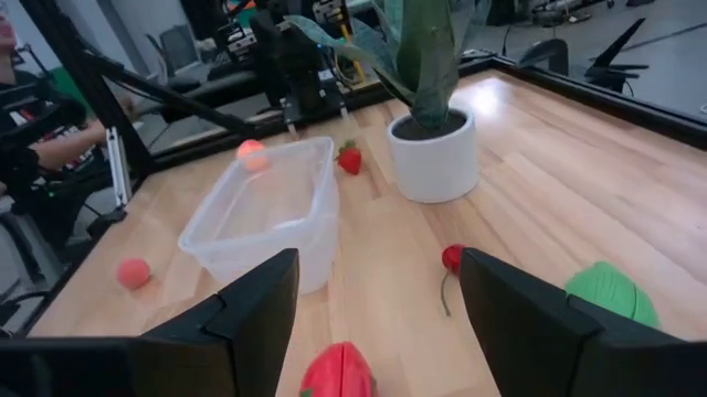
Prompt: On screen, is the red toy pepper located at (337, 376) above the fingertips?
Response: no

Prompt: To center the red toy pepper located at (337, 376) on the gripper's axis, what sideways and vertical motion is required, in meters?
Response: 0.019 m to the left / 0.111 m down

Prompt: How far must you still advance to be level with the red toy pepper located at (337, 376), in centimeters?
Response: 6.2 cm

